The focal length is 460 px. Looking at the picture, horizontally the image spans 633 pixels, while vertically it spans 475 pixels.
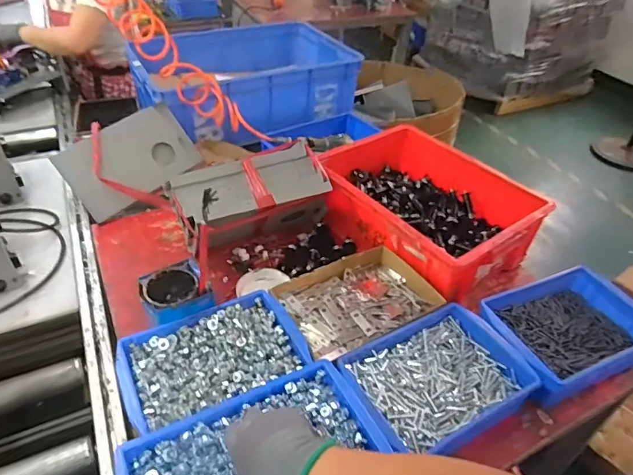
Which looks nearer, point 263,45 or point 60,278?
point 60,278

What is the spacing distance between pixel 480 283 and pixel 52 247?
874 millimetres

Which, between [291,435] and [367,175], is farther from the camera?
[367,175]

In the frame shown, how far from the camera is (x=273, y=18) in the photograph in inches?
86.99

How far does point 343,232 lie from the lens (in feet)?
3.152

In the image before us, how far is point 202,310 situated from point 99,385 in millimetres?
196

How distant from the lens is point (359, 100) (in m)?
1.816

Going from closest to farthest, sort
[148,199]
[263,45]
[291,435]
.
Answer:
[291,435] → [148,199] → [263,45]

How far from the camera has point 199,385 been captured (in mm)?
629

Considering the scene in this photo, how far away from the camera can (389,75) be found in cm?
211.1

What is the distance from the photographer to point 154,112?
3.387 ft

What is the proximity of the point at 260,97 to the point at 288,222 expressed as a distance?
1.478 ft

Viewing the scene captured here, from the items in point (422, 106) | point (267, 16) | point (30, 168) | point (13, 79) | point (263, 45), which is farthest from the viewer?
point (267, 16)

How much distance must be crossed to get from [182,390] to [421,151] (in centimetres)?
77.1

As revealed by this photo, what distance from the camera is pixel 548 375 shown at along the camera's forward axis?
2.162ft

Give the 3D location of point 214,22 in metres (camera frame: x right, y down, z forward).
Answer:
(-0.534, -1.124, 2.370)

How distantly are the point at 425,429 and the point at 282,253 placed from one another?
445mm

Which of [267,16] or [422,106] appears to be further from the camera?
[267,16]

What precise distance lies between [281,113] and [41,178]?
2.108 ft

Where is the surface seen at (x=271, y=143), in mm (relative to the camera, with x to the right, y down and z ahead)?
(-113, -233, 1127)

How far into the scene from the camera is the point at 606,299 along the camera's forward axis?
808 mm

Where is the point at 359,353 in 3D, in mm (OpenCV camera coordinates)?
(64, 175, 688)

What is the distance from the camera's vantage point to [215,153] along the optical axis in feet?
3.900
